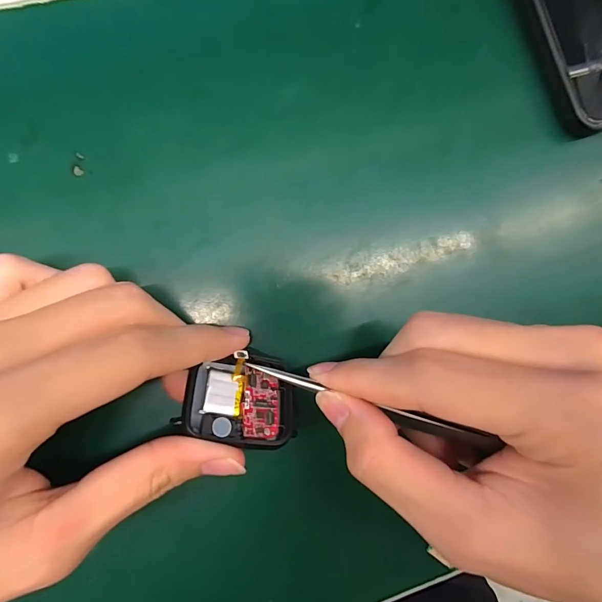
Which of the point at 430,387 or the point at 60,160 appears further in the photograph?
the point at 60,160

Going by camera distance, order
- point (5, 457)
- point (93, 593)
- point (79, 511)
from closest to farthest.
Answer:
point (5, 457) → point (79, 511) → point (93, 593)

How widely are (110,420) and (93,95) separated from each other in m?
0.140

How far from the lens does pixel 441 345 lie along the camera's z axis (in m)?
0.127

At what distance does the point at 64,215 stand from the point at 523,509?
0.673 ft

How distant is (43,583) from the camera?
11.0 cm

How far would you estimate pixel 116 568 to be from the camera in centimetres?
15.7

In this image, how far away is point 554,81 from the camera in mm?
184

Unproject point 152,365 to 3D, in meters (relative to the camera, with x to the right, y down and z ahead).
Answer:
(-0.047, 0.021, 0.119)

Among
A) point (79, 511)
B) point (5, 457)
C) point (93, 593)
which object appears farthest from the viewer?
point (93, 593)

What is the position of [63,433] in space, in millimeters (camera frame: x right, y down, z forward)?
(-84, 47, 131)

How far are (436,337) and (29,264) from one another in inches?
6.05

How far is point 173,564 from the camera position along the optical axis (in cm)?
16.1

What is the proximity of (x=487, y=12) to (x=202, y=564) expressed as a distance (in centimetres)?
29.6

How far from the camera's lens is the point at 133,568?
0.158 meters

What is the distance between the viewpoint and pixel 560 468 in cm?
10.6

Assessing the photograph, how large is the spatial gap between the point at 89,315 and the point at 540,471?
14.7 centimetres

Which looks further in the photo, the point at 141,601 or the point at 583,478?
the point at 141,601

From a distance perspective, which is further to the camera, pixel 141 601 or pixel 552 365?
pixel 141 601

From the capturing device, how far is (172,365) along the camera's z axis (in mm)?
126

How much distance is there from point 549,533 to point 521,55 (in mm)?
213

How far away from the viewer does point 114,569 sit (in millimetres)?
157

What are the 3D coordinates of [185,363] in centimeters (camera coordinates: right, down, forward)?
(-4.0, 2.2, 13.0)
